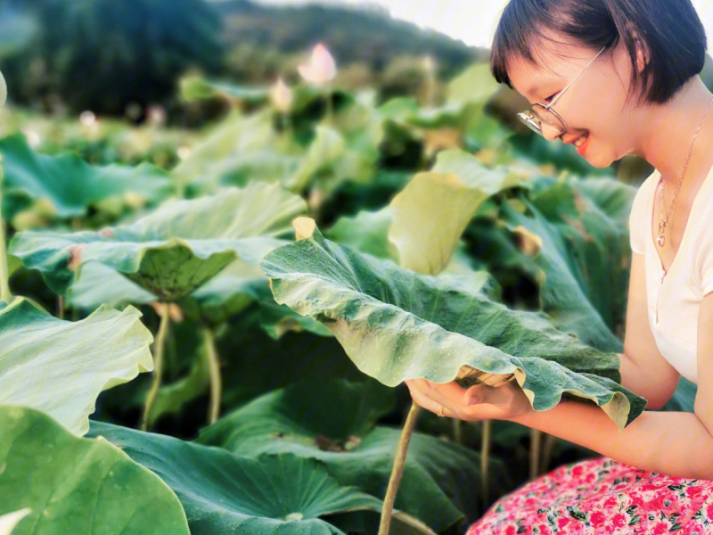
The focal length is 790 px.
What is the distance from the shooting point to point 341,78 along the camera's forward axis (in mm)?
5895

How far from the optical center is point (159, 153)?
3.35 meters

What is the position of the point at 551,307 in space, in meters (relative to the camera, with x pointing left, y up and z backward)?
(-0.28, -0.06, -1.14)

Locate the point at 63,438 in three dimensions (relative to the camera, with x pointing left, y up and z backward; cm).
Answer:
(23, -13, -63)

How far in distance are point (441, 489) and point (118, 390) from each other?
76 cm

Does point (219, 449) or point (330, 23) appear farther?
point (330, 23)

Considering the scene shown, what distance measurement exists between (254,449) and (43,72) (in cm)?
1232

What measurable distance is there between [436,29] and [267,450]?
2.26 ft

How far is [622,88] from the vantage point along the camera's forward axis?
774mm

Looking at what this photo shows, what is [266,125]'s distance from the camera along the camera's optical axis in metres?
2.72

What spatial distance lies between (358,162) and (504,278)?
608 millimetres

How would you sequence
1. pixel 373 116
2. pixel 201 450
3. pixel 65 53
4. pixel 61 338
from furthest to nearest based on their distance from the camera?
pixel 65 53 > pixel 373 116 > pixel 201 450 > pixel 61 338

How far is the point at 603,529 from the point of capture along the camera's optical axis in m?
0.87

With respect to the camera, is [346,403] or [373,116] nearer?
[346,403]

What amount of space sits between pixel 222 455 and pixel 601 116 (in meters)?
0.63

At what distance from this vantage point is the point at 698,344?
2.39 feet

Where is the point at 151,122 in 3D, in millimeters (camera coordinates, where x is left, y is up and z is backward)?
(1014, 718, -4022)

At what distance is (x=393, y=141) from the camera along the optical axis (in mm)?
2307

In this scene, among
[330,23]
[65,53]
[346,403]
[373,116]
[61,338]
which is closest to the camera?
[61,338]

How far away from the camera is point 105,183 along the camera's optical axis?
2040 millimetres

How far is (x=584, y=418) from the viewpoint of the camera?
2.49 ft

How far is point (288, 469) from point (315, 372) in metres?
0.46
